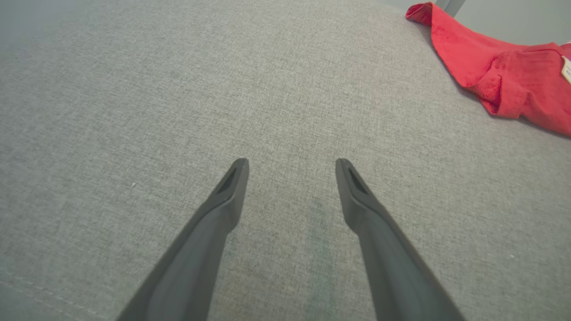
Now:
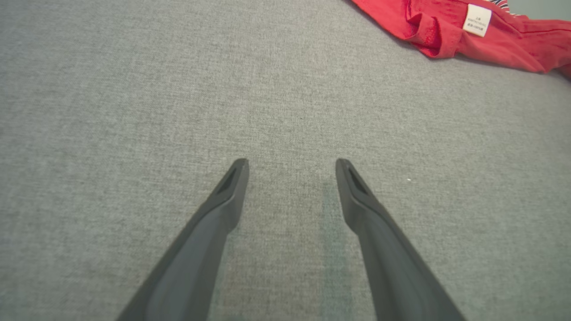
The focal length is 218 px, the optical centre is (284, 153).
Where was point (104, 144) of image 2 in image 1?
[264, 166]
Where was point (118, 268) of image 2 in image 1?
[271, 271]
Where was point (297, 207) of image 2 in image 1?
hidden
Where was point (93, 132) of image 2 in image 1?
[256, 155]
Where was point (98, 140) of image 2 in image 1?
[260, 162]
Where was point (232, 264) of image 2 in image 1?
[356, 293]
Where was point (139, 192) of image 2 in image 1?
[289, 213]
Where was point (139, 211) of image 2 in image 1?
[288, 229]
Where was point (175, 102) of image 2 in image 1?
[316, 141]
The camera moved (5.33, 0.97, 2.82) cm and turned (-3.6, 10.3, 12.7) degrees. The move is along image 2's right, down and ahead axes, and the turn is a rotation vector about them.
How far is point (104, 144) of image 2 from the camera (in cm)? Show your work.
Same point in image 1: (264, 166)
Lens distortion: small
Without the rotation = (264, 166) rotated by (3.6, -10.3, -12.7) degrees = (226, 161)
Shift in x = 226 − 104 = 122 px
Pixels from centre = 226 − 284 = -58 px
Depth = (focal length × move right − pixels from centre × move ahead) ÷ shift = (218 × 5.33 − (-58) × 2.82) ÷ 122 = (1161.94 − (-163.56)) ÷ 122 = 1325.5 ÷ 122 = 10.9 cm
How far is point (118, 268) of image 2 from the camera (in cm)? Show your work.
Same point in image 1: (271, 271)
Lens distortion: too large to triangulate
Depth ≈ 8.6 cm
